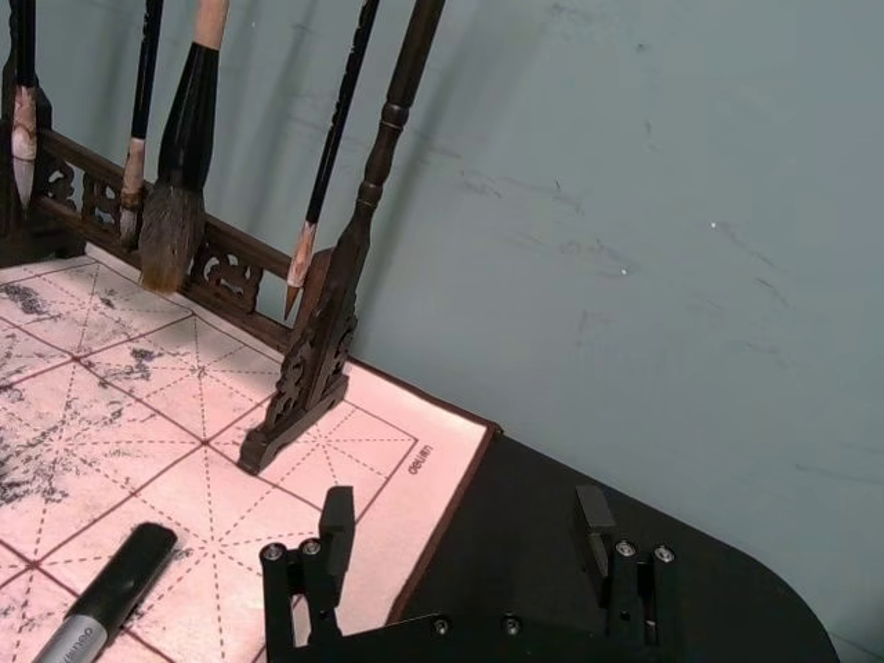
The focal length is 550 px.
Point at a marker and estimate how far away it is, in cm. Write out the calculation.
Location: (118, 587)
Endpoints: (88, 586), (129, 615)
Size in the image = sqrt((129 - 88)^2 + (615 - 586)^2) = 50 px
True size ≈ 1.9 cm
Depth = focal length * true size / size in the image = 550 * 1.9 / 50 = 20.9 cm
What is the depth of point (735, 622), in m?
0.33
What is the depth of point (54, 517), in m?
0.24
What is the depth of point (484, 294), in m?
0.41
